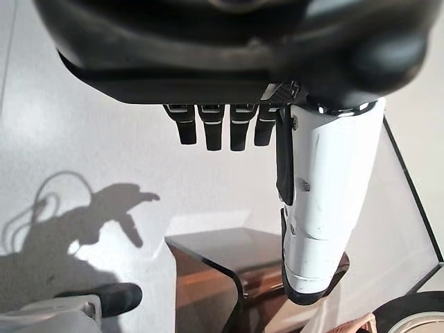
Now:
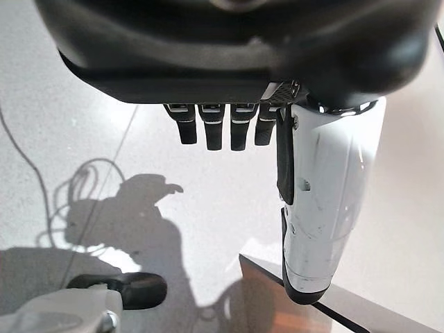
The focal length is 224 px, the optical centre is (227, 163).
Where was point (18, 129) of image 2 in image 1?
out of view
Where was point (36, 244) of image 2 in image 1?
out of view
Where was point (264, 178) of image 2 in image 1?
[181, 161]
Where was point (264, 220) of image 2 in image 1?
[190, 199]
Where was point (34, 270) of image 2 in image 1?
out of view
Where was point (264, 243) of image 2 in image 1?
[195, 217]
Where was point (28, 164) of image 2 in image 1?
out of view
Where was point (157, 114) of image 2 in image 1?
[42, 130]
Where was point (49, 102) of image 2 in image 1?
out of view
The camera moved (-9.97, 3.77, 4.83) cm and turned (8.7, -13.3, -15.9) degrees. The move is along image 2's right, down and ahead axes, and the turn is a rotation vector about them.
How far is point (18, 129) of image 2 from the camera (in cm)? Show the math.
Same point in image 1: out of view, so can't triangulate
Depth by eye ~ 46.1 cm
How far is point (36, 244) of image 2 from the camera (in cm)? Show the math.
Same point in image 1: out of view, so can't triangulate
Depth by eye ~ 42.0 cm
